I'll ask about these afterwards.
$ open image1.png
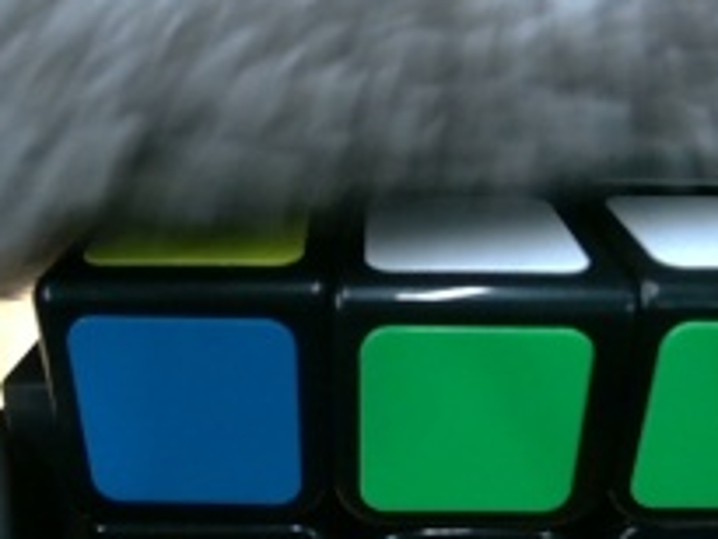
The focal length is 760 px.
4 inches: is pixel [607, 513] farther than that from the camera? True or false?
false
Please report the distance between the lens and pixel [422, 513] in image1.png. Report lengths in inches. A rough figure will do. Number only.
3
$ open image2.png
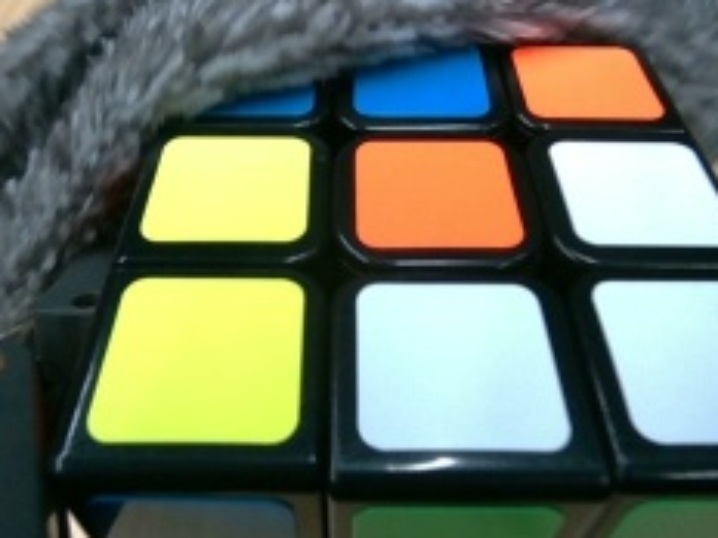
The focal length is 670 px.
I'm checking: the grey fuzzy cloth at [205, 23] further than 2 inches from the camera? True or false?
true
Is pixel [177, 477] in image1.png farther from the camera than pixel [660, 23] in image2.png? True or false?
false
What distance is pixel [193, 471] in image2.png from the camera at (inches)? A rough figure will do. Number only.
2
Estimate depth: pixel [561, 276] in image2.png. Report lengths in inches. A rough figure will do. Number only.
3
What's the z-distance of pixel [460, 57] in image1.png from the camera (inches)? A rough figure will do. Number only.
3
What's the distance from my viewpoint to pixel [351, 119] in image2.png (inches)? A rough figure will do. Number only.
3
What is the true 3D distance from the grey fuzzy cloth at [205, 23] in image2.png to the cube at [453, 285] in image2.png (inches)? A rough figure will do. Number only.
2
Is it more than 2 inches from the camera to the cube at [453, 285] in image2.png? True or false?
true
